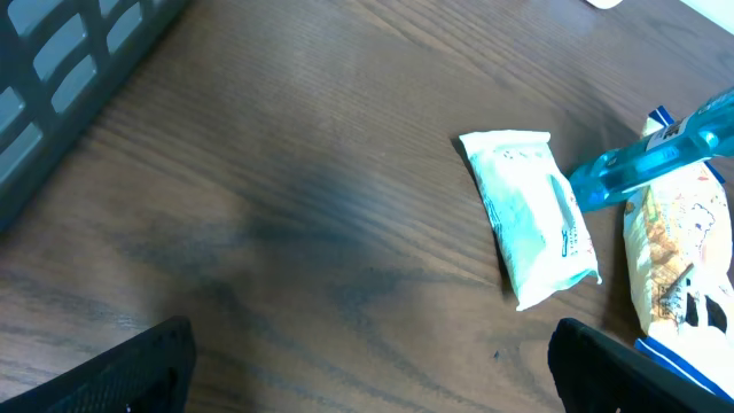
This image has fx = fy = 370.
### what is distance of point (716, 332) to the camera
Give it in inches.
Around 10.3 in

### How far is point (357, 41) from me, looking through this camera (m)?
Around 0.272 m

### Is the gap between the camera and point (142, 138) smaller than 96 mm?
Nope

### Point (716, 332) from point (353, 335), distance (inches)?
Around 10.3 in

